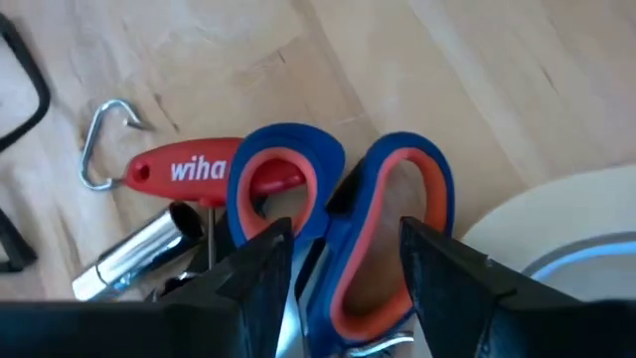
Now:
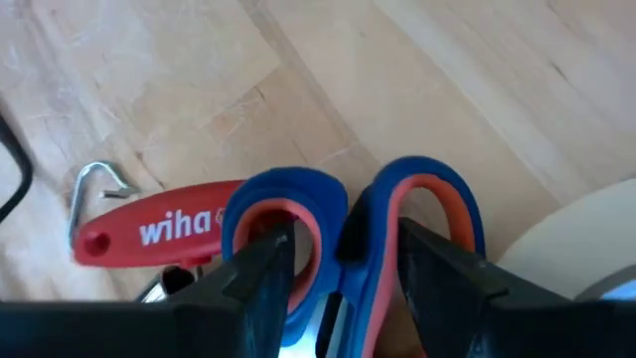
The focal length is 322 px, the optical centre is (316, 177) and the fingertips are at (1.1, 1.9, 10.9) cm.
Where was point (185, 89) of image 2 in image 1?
[210, 44]
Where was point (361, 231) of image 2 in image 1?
[351, 189]
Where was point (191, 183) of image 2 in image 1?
[210, 133]
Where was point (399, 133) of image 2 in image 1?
[401, 111]
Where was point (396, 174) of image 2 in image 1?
[390, 145]
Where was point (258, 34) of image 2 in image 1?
[288, 3]
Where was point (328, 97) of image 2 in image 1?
[343, 70]
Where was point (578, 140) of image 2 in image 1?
[552, 137]
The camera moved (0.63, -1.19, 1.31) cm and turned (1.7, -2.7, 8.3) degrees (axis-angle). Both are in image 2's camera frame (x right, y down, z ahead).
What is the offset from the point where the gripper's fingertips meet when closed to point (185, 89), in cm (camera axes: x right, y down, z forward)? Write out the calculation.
In image 1: (210, 44)
Lens distortion: small
With the camera's turn undone = (210, 44) rotated by (-1.7, 2.7, -8.3) degrees = (211, 72)
Disparity in x = 211 - 185 = 26 px
Pixels from centre = 211 - 316 = -105 px
Depth = (focal length · move right - pixels from centre · move ahead) / disparity = (322 · 0.63 - (-105) · 1.31) / 26 = (202.86 - (-137.55)) / 26 = 340.41 / 26 = 13.1 cm
Right of the camera = (x - centre x) · depth / focal length = (185 - 316) · 13.1 / 322 = -5.3 cm
Down from the camera = (y - centre y) · depth / focal length = (89 - 177) · 13.1 / 322 = -3.6 cm
Offset = (right, down, depth) - fingertips = (-5.3, -3.6, 13.1) - (1.1, 1.9, 10.9) = (-6.4, -5.5, 2.2) cm
Between the fingers? no
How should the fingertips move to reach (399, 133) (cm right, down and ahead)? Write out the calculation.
In image 1: (401, 111)
Lens distortion: small
With the camera's turn undone = (401, 111) rotated by (-1.7, 2.7, -8.3) degrees = (407, 107)
Disparity in y = 107 - 133 = -26 px
Pixels from centre = 107 - 177 = -70 px
Depth = (focal length · move down - pixels from centre · move ahead) / disparity = (322 · (-1.19) - (-70) · 1.31) / (-26) = (-383.18 - (-91.7)) / (-26) = -291.48 / (-26) = 11.2 cm
Right of the camera = (x - centre x) · depth / focal length = (399 - 316) · 11.2 / 322 = 2.9 cm
Down from the camera = (y - centre y) · depth / focal length = (133 - 177) · 11.2 / 322 = -1.5 cm
Offset = (right, down, depth) - fingertips = (2.9, -1.5, 11.2) - (1.1, 1.9, 10.9) = (1.8, -3.4, 0.3) cm
Between the fingers? no
